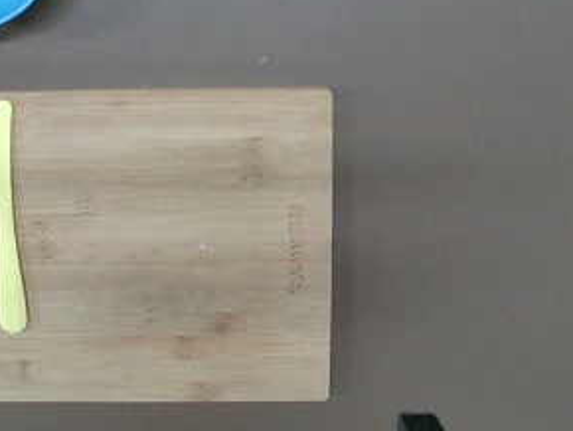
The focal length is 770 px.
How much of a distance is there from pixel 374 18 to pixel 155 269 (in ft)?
0.792

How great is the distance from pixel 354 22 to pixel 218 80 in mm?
105

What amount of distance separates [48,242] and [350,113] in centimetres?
24.0

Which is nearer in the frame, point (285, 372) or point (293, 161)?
point (293, 161)

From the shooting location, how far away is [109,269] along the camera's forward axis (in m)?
0.563

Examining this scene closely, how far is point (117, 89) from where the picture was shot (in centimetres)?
53.3

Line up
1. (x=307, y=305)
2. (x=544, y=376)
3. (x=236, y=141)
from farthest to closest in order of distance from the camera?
1. (x=544, y=376)
2. (x=307, y=305)
3. (x=236, y=141)

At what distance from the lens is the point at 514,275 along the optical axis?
0.595 metres

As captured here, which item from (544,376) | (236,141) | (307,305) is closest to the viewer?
(236,141)

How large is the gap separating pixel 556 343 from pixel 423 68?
23.5 centimetres

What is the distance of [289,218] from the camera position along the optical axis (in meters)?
0.562

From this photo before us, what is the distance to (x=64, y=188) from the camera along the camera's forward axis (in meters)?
0.545

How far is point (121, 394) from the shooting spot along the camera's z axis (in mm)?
588

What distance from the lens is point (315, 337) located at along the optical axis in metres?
0.587

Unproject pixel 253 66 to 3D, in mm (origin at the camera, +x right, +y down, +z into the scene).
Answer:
(-24, -107, 544)

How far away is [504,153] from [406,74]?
0.308 ft

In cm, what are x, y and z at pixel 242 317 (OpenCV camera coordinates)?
(-3.4, 7.5, 57.9)

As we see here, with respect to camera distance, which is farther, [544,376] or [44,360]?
[544,376]

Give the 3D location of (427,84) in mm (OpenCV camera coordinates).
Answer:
(101, -95, 555)

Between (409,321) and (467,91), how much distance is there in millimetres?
177

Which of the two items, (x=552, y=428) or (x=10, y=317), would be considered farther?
(x=552, y=428)

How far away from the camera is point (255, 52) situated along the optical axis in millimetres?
541

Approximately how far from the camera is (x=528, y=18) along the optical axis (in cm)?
54.8
